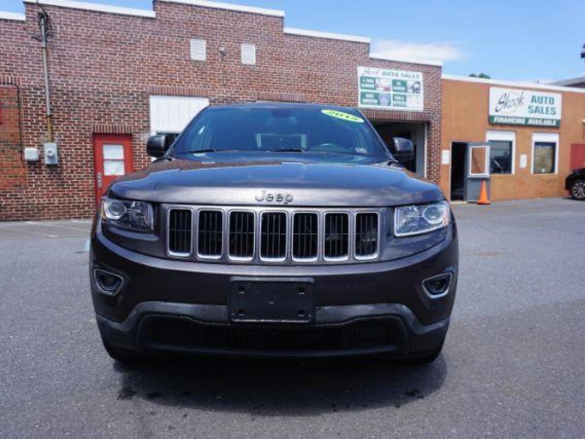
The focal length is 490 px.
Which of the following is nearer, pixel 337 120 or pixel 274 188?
pixel 274 188

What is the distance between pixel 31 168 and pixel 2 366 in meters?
9.91

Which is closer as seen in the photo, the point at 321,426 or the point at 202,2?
the point at 321,426

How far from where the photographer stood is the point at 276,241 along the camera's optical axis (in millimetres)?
2210

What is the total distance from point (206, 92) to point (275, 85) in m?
1.98

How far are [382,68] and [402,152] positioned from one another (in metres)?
12.4

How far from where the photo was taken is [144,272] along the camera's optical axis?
2200mm

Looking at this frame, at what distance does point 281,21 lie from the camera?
44.8ft

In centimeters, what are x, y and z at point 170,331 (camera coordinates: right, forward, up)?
(-56, 228, -52)

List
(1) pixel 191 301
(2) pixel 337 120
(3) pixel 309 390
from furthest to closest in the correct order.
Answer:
(2) pixel 337 120
(3) pixel 309 390
(1) pixel 191 301

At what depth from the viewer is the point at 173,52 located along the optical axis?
1269 centimetres

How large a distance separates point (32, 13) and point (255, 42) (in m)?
5.39

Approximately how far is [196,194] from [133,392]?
1.16m

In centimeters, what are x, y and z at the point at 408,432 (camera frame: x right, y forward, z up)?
(53, 223, -96)

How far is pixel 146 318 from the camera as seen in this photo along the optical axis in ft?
7.25

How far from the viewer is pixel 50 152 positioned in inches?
456

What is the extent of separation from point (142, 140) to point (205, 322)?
11.2 m

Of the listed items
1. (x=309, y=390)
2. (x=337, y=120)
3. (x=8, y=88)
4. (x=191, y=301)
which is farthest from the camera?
(x=8, y=88)

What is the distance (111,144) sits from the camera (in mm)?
12388

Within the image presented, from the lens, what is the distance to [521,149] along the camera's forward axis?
61.8 ft

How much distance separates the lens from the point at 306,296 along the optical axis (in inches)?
83.7

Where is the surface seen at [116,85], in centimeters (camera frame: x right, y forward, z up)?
(-433, 1219, 329)
